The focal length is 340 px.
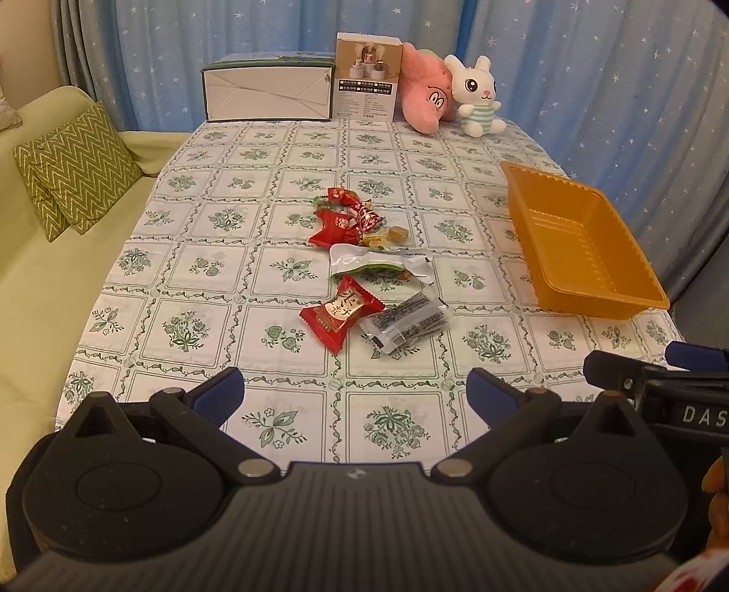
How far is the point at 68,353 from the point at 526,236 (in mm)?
986

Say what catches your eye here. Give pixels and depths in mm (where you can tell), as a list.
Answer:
- pink plush toy (426, 90): 636 mm
- white bunny toy (478, 99): 616 mm
- zigzag cushion (78, 169): 817 mm
- pale green sofa (45, 282)
- table (296, 418): 269 mm
- tan carton (368, 77): 608 mm

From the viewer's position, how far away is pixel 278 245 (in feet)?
1.316

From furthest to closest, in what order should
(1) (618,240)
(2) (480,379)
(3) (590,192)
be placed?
1. (3) (590,192)
2. (1) (618,240)
3. (2) (480,379)

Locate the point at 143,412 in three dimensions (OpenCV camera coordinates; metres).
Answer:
(-0.062, 0.036, 0.081)

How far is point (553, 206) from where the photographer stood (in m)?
0.497

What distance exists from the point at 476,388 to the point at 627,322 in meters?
0.406

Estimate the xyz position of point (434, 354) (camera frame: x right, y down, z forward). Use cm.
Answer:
(7.7, 6.4, 32.1)

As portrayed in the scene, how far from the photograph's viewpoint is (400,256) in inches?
14.63

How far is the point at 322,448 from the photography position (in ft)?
0.832

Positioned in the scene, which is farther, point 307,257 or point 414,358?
point 307,257

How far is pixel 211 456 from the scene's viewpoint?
0.062 m

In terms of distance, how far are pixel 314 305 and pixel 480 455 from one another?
0.960 ft

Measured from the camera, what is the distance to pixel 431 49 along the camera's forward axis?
2.339 feet

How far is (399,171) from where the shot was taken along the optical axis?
1.747 ft

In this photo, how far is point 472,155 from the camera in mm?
613

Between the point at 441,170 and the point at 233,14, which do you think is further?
the point at 233,14

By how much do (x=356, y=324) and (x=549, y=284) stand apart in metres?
0.201
